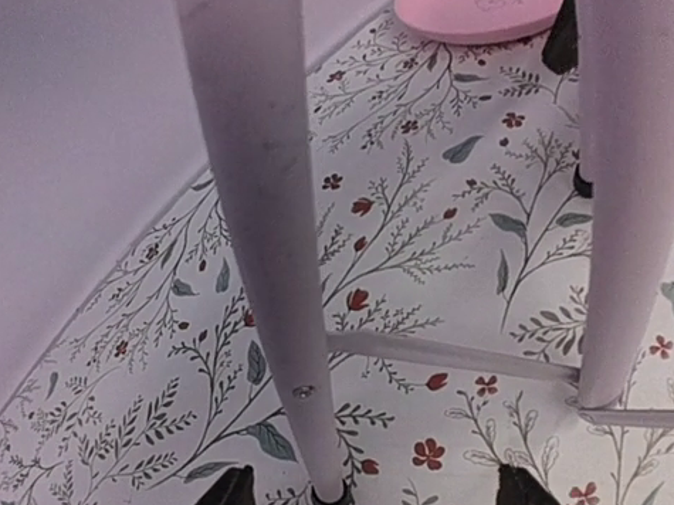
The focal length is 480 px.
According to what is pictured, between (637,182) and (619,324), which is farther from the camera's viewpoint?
(619,324)

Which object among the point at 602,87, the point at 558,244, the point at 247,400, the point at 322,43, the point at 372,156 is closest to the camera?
the point at 602,87

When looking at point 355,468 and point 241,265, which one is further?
point 355,468

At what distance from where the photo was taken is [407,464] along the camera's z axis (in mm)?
225

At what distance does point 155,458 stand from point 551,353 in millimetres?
252

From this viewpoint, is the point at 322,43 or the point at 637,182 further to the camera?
the point at 322,43

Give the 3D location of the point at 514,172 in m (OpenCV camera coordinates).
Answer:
(0.115, -0.053, 0.298)

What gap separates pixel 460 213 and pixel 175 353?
0.723 ft

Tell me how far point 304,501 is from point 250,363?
0.318ft

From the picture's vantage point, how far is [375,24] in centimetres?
48.2

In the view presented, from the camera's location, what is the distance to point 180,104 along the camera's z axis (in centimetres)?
43.9

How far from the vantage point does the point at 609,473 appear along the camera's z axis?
180 mm

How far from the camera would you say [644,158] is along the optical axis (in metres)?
0.064

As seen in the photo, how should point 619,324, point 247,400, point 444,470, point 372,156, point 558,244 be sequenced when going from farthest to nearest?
1. point 372,156
2. point 247,400
3. point 558,244
4. point 444,470
5. point 619,324

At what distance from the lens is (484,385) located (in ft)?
0.761

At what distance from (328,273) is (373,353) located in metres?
0.069

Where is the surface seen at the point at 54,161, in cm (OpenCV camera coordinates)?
(-25.3, -8.0, 37.8)

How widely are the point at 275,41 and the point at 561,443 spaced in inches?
8.61

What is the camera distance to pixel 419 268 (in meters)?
0.288

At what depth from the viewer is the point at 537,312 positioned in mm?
241

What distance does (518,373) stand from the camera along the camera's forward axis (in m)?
0.227

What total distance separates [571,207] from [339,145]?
0.192 meters

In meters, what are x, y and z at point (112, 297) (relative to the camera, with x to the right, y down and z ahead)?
(-0.201, 0.040, 0.401)
